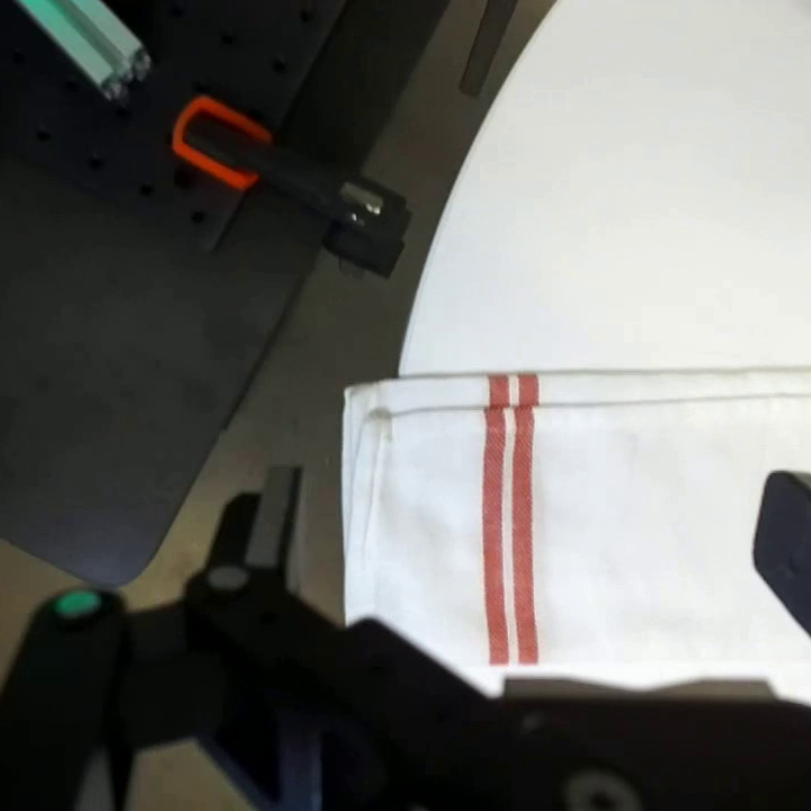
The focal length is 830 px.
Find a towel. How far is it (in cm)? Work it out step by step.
Pixel: (554, 491)
Edges: (716, 372), (721, 678)
Span in pixels = √((721 - 716)² + (678 - 372)²) = 306 px
True span ≈ 14.6 cm
Distance = focal length · true span / span in pixels = 830 · 14.6 / 306 = 39.6 cm
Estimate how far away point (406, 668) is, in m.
0.09
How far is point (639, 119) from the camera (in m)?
0.39
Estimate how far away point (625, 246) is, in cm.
39.2
